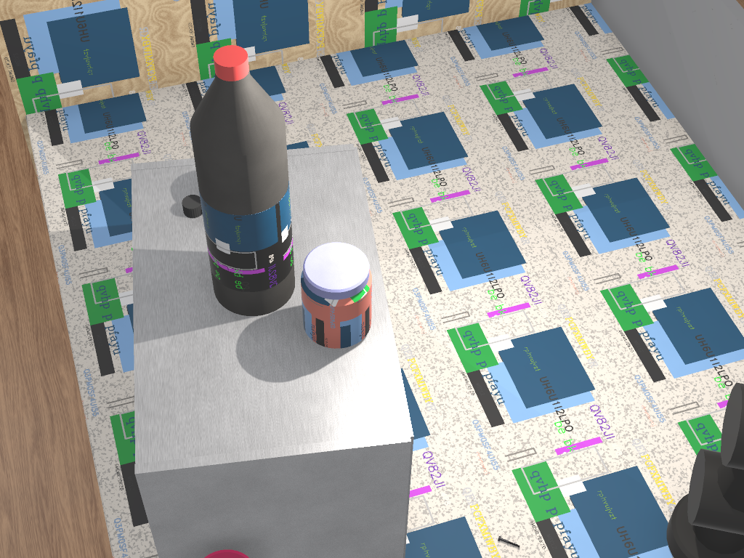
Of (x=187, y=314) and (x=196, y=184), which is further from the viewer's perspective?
(x=196, y=184)

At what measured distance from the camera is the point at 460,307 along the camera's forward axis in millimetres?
1557

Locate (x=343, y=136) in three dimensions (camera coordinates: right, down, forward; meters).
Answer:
(-0.044, -0.221, 1.773)

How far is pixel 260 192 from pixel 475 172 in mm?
702

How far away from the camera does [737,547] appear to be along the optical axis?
1277mm

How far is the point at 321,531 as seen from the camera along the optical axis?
1227mm

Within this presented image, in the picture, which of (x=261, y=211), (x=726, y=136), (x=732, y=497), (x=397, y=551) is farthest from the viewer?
(x=726, y=136)

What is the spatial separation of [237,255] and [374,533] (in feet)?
1.140

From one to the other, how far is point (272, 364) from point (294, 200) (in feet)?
0.765

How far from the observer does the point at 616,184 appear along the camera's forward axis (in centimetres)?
171.2

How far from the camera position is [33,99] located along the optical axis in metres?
1.779

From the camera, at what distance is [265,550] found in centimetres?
124.1

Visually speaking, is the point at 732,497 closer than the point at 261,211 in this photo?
No

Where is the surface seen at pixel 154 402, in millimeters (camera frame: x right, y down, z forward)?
(-216, 123, 1140)

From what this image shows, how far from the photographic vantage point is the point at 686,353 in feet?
4.959

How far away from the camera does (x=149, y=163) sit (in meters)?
1.358

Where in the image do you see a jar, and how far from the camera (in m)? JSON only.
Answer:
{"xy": [336, 295], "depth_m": 1.117}

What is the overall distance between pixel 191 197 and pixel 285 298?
18.0 centimetres
